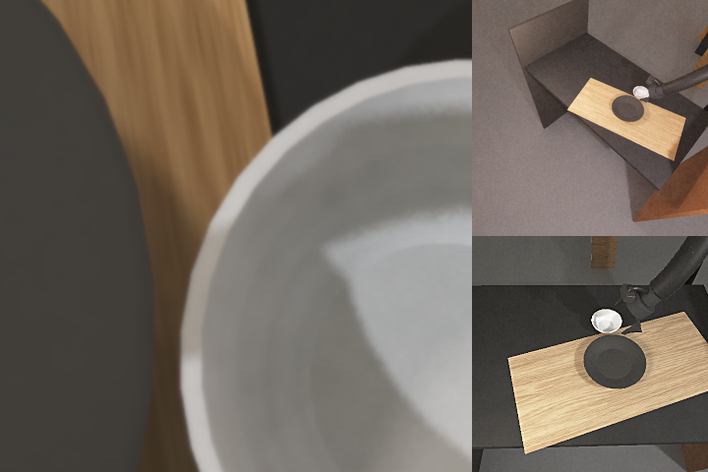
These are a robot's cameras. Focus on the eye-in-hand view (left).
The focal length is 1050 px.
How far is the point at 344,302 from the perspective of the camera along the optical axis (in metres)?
0.191

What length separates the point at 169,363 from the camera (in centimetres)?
18.9

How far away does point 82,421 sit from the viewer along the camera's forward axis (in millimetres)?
166

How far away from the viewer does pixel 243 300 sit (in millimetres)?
176

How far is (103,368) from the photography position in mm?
167

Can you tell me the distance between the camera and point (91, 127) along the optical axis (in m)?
0.175

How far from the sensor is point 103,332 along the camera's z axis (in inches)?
6.64
